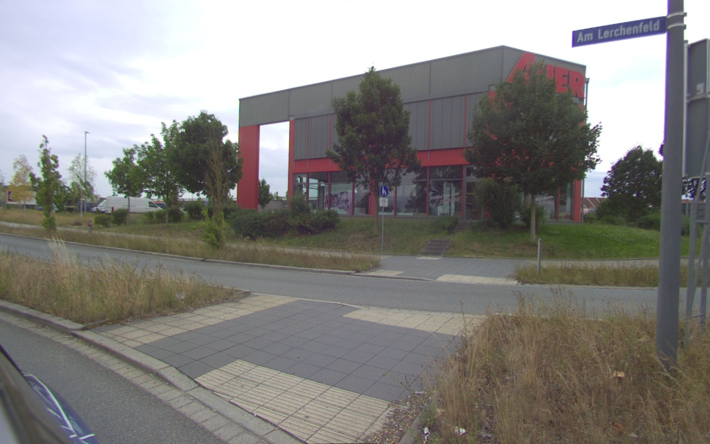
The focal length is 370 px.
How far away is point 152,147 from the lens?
29.2 m

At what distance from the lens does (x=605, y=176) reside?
42.1 m

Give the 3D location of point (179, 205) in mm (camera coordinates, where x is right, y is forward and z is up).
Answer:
(-19222, 41766, 1693)

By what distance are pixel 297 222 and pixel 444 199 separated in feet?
35.1

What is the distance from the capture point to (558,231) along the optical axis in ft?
63.5

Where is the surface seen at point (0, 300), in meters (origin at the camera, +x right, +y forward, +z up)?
(-5.70, 6.03, -1.26)

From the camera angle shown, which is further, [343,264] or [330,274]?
[343,264]

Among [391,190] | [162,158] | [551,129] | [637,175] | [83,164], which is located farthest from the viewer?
[637,175]

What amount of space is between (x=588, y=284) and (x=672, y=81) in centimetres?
781

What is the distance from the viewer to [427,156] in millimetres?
25525

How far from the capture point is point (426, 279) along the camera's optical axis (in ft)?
33.9

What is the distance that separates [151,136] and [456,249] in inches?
933

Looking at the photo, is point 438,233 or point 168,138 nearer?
point 438,233

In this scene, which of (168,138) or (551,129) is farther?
(168,138)

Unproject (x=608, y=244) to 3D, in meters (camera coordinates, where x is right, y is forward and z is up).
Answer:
(12.06, 17.20, -1.08)

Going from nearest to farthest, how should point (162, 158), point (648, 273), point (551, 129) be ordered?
1. point (648, 273)
2. point (551, 129)
3. point (162, 158)

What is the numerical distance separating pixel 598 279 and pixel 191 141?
2407 cm

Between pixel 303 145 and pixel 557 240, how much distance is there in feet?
67.1

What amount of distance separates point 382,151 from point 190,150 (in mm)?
12495

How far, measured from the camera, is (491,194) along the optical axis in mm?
20414

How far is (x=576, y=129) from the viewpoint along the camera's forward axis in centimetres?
1467

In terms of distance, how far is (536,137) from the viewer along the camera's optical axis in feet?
49.0

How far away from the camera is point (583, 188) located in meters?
25.9
